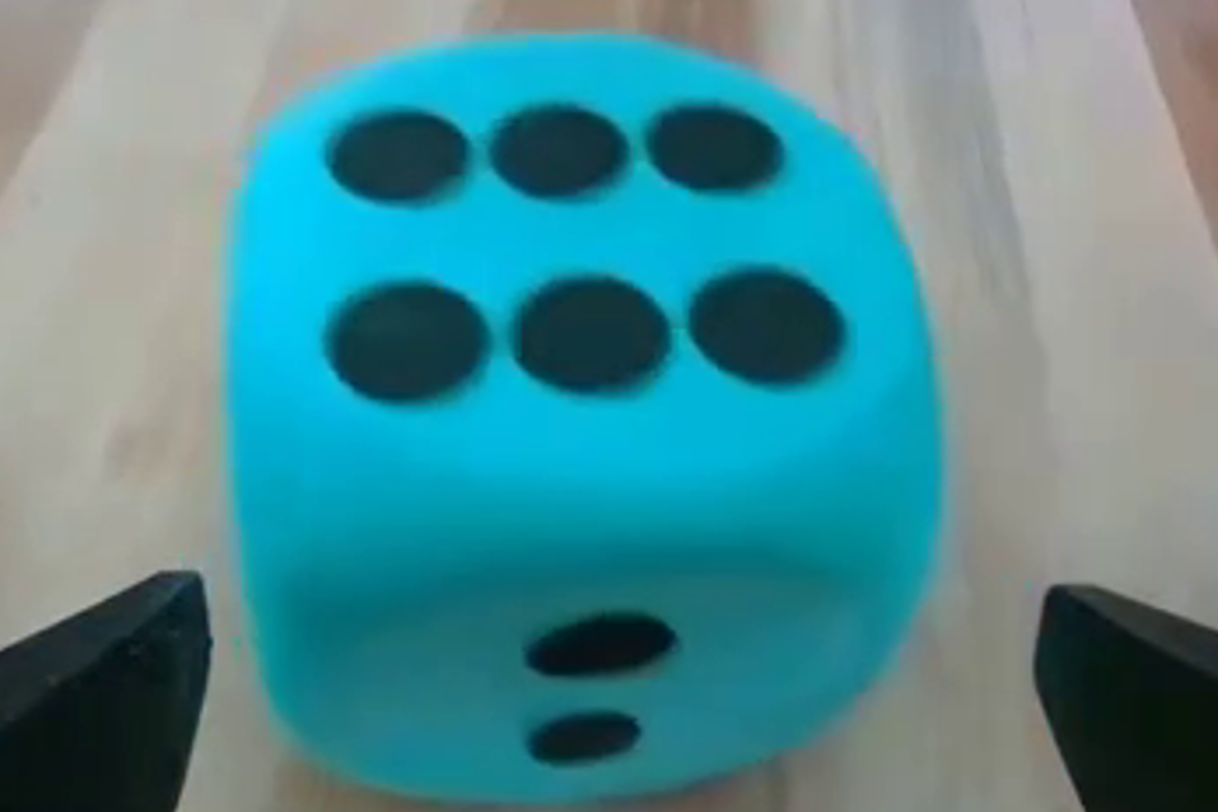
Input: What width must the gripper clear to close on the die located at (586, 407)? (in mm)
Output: Roughly 75 millimeters.
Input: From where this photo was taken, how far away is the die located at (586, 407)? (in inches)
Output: Its depth is about 4.5 inches.
